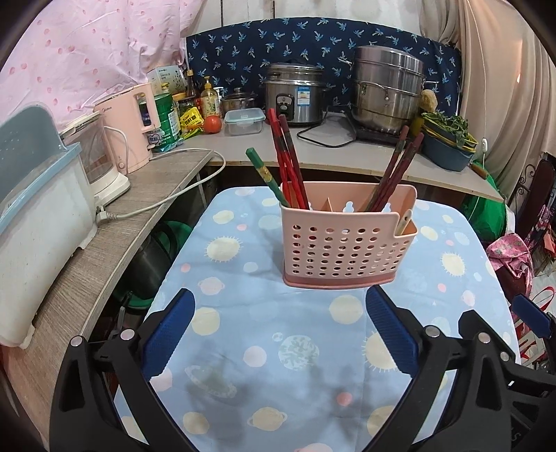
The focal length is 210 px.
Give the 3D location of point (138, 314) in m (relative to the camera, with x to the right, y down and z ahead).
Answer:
(-0.388, 0.244, 0.460)

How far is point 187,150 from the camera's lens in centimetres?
58.2

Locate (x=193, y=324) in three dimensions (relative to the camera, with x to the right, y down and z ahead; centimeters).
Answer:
(-12.3, 14.3, 27.0)

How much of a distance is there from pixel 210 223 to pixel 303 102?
57.6 cm

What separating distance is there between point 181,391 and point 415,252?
1.474ft

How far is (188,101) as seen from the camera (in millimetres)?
760

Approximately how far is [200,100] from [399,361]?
1050mm

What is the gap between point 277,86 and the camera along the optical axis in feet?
2.21

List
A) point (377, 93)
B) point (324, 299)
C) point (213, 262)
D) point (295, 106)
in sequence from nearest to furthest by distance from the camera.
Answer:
point (324, 299) < point (213, 262) < point (377, 93) < point (295, 106)

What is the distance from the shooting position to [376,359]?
8.61 inches

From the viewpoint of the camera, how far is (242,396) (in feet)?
0.64

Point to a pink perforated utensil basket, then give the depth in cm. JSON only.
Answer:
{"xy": [348, 243], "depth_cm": 24.7}

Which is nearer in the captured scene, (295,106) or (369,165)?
(369,165)

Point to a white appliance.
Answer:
(38, 216)

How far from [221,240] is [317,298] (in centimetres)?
20.7

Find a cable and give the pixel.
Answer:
(164, 202)

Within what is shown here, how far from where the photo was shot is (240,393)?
19.9 centimetres

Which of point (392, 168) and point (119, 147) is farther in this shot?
point (119, 147)

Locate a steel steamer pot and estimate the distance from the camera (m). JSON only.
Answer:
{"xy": [386, 94], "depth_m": 0.541}

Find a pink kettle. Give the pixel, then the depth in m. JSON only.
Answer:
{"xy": [132, 122], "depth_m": 0.447}

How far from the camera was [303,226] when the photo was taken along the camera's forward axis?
0.24 meters

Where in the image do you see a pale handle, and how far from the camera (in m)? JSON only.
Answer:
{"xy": [405, 221], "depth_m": 0.268}

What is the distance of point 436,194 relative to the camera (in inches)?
25.19
